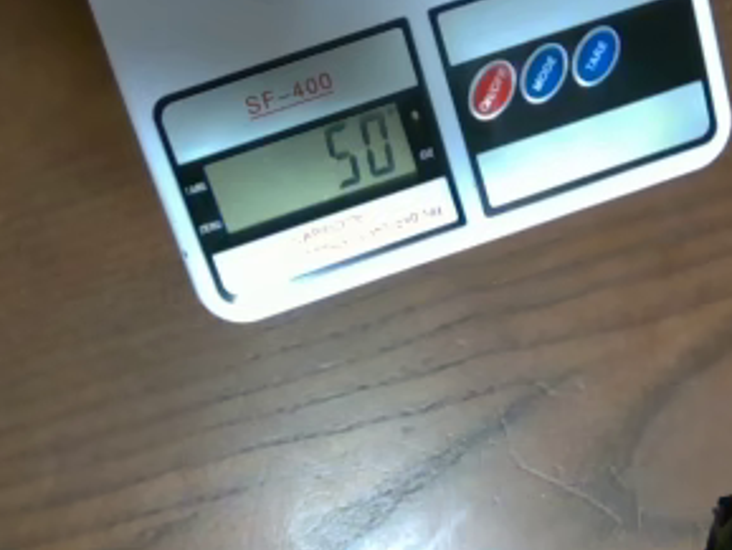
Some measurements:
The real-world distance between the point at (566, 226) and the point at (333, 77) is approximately 81 mm.
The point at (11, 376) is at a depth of 225 mm.
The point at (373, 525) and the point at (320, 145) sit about 111 mm from each other.
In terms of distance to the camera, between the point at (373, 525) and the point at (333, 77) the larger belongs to the point at (373, 525).
